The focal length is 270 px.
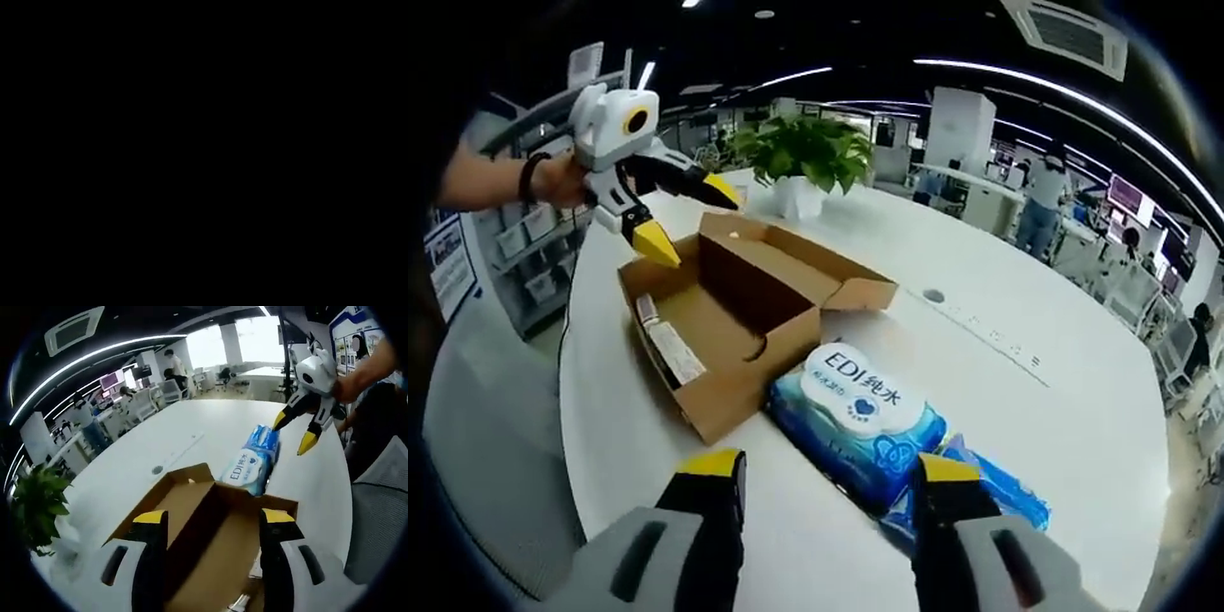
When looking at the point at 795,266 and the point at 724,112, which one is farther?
the point at 724,112

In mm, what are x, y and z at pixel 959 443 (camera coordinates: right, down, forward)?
(109, 94, 190)

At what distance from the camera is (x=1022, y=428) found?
0.814 ft

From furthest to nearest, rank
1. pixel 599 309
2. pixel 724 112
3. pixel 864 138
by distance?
pixel 724 112 > pixel 864 138 > pixel 599 309

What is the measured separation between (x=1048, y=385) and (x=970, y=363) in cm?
14.5

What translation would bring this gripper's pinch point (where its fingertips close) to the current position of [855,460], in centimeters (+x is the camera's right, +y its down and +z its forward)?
(1.0, 4.2, 5.7)

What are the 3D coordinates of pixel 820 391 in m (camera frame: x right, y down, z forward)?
(-0.006, 0.050, 0.209)

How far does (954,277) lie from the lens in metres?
0.508

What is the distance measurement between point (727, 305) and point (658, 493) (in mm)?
279

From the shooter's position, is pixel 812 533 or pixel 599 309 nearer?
pixel 812 533

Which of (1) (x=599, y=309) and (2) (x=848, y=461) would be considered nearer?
(2) (x=848, y=461)

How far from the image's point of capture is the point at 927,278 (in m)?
0.491

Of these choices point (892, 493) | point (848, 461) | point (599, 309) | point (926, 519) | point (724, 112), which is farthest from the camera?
point (724, 112)

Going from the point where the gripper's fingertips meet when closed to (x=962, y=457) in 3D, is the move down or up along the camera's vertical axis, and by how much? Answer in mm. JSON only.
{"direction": "down", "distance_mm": 45}

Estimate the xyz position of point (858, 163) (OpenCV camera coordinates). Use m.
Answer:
(0.071, -0.402, 0.560)

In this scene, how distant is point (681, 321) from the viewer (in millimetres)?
353

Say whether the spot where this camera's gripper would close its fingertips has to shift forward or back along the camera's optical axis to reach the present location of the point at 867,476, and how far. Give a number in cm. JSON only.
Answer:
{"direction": "forward", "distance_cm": 5.4}

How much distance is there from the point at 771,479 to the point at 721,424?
0.224ft

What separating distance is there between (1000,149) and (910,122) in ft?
6.763

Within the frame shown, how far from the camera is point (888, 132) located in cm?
457.7

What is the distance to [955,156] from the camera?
3881 millimetres

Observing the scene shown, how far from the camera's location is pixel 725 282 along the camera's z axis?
377 mm

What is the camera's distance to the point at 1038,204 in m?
1.688

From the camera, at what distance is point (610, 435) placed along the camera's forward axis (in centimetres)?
20.9

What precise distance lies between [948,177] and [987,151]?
173.7 cm

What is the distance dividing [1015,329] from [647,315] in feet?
1.937

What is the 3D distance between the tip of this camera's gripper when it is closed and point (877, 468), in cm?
6.9
